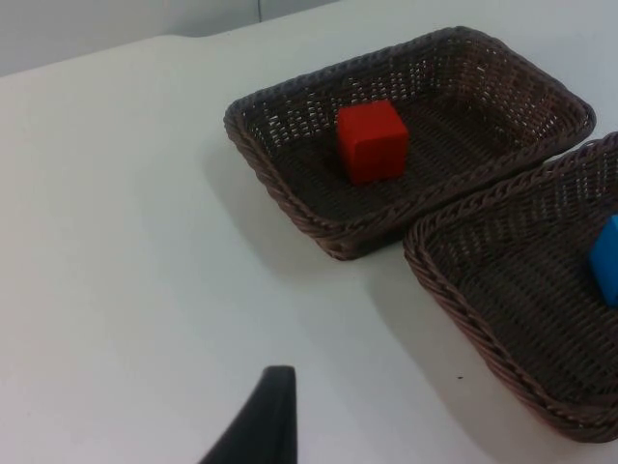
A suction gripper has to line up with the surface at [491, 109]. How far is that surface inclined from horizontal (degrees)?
62°
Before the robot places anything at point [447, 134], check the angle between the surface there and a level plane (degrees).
1°
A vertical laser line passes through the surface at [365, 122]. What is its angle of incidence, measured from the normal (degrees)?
0°
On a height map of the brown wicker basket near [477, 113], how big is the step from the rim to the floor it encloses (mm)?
56 mm
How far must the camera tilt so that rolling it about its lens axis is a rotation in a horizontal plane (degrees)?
42°
